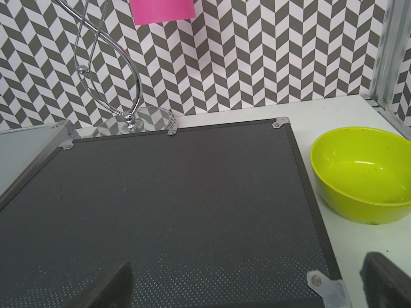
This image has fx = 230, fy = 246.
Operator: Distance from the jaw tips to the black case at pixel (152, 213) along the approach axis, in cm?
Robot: The black case at pixel (152, 213): 9.1 cm.
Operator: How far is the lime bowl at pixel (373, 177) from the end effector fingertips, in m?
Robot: It's 0.285 m.
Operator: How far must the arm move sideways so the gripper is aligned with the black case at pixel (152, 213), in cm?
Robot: 6.7 cm left or so.
